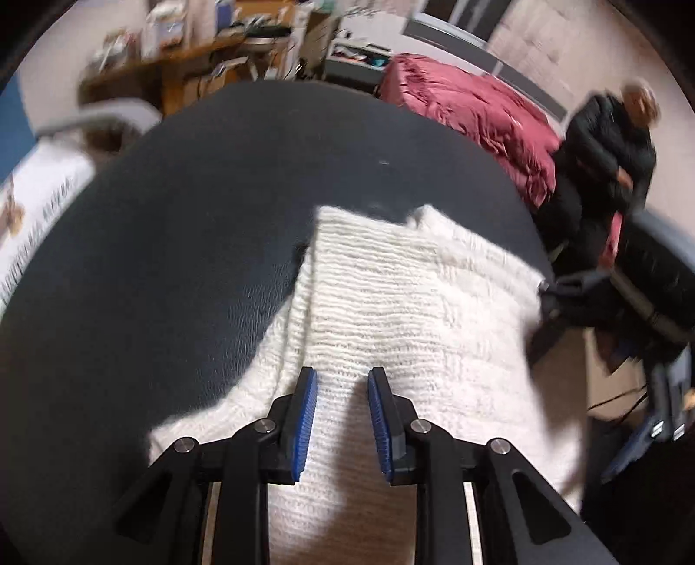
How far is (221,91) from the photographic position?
29.3cm

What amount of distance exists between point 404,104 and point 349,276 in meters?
0.85

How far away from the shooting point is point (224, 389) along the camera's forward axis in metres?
0.12

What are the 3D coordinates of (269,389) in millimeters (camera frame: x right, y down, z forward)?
(-36, 42, 123)

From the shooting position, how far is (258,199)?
191 mm

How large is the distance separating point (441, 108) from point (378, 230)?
2.408 feet

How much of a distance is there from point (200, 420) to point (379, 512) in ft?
0.31

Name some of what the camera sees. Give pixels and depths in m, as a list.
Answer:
- crumpled red bedcover (474, 109): 0.573 m
- folded cream knit sweater (404, 330): 0.138 m

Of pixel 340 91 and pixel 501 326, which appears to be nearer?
pixel 501 326

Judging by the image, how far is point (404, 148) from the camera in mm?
287

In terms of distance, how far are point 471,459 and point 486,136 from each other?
2.797ft

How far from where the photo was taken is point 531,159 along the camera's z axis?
1.929 ft

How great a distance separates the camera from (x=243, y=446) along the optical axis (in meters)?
0.07

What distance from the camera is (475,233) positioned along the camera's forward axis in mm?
236

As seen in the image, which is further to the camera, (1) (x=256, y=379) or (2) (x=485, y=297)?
(2) (x=485, y=297)

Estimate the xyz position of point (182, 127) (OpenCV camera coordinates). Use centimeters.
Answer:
(-19.4, -21.4, 22.7)

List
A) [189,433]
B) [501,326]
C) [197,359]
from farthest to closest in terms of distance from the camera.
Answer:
[501,326] > [197,359] > [189,433]

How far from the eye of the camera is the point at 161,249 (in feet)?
0.50
